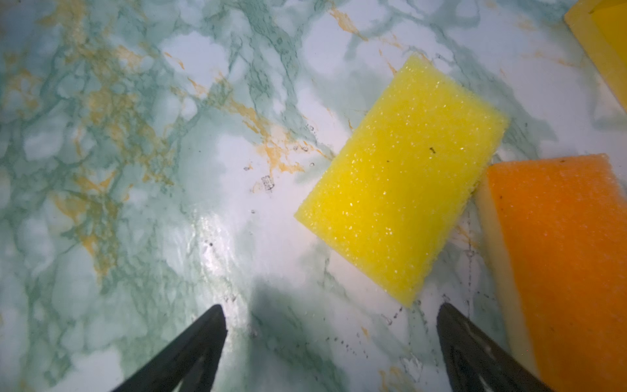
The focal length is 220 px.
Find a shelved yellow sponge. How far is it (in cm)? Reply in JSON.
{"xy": [382, 207], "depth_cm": 11.3}
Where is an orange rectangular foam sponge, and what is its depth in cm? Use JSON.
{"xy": [552, 204], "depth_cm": 12.2}
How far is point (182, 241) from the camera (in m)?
0.124
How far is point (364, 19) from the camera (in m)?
0.169
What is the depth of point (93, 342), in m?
0.111
